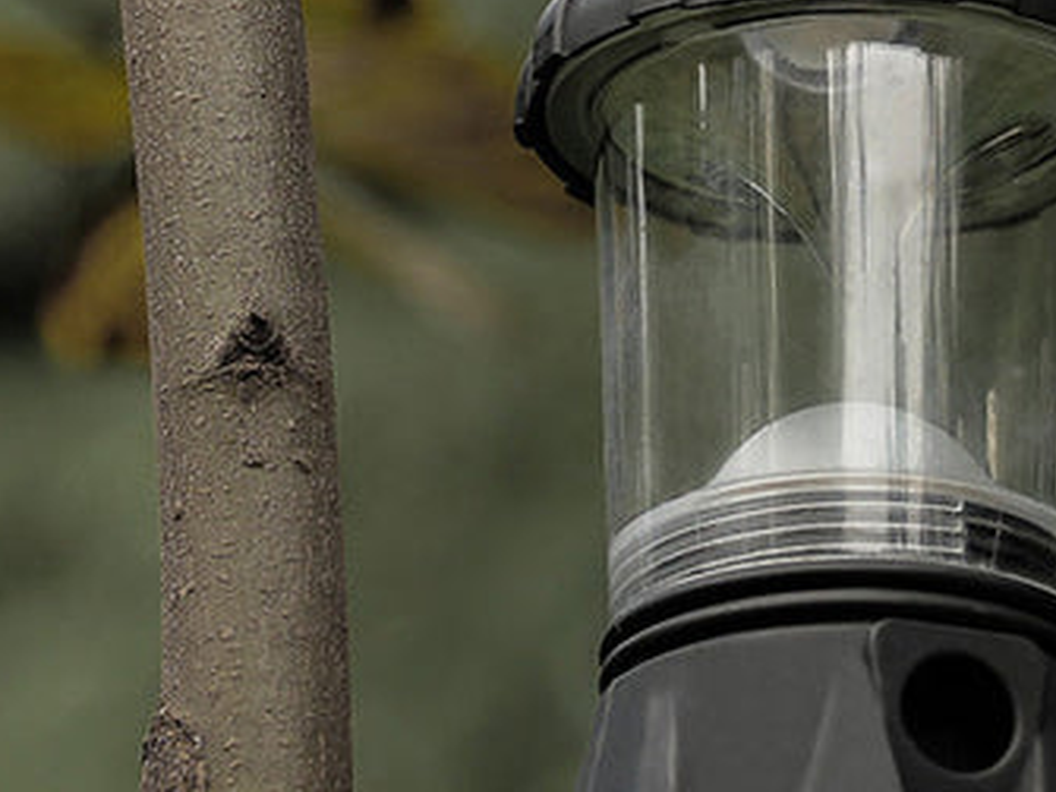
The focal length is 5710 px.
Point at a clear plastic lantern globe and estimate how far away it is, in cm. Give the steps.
Position in the image: (849, 295)
Opposite edges: (811, 572), (881, 11)
Size in pixels = sqrt((881 - 811)^2 + (572 - 11)^2) = 565 px
Actual size: about 10.4 cm
Distance from the camera = focal length * actual size / size in pixels = 5710 * 10.4 / 565 = 105.1 cm
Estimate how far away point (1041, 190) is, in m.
1.063
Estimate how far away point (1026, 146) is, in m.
1.057
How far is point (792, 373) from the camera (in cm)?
105.0
